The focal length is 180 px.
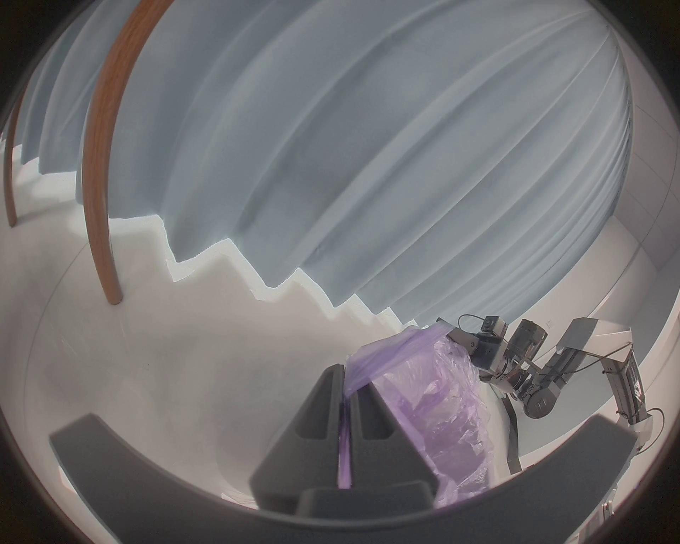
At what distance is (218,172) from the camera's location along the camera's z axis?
7.85 inches

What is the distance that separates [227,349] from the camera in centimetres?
26.6

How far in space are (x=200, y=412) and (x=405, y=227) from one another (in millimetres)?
496

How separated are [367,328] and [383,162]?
0.50 meters

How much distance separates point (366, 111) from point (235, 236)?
355 mm

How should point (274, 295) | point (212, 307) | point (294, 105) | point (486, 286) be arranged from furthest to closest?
point (486, 286), point (274, 295), point (212, 307), point (294, 105)

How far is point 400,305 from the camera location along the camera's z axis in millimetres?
729

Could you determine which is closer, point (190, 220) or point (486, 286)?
point (190, 220)

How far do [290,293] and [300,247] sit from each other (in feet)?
0.53

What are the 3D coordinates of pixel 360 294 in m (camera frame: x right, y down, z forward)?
(0.064, 0.070, 0.600)

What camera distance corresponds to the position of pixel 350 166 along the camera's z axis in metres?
0.26

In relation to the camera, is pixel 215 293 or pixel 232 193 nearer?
pixel 232 193

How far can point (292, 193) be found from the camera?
1.009ft

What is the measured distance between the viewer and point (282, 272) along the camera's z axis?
1.239 feet

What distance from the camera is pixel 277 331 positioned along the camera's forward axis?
1.190ft

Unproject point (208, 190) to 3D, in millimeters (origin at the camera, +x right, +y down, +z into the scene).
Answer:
(-185, -115, 209)

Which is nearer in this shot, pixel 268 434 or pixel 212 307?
pixel 268 434

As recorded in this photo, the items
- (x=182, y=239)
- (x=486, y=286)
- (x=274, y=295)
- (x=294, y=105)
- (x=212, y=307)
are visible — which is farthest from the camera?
(x=486, y=286)

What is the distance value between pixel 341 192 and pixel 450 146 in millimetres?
263

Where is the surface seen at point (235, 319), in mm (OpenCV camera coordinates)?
(-198, 88, 313)

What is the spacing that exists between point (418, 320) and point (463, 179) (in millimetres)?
697

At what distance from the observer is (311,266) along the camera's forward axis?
0.51 m

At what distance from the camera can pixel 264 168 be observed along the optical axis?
269mm
